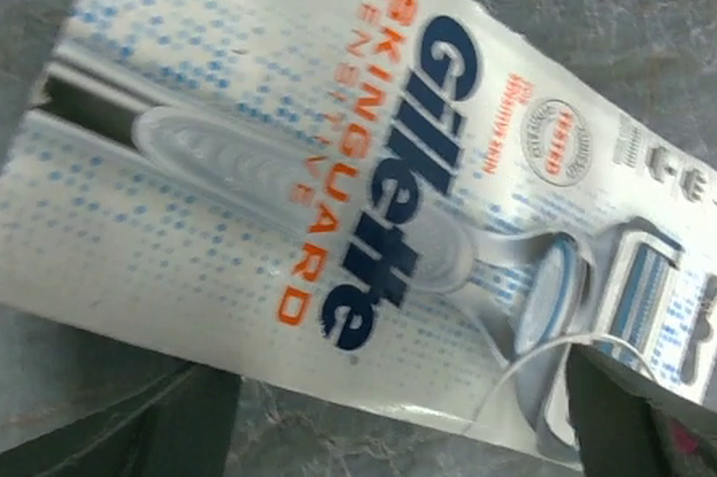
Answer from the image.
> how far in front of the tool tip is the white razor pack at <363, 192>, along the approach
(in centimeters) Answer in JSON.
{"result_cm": 2.5}
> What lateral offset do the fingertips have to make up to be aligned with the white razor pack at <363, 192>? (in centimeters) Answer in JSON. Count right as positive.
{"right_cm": -0.8}
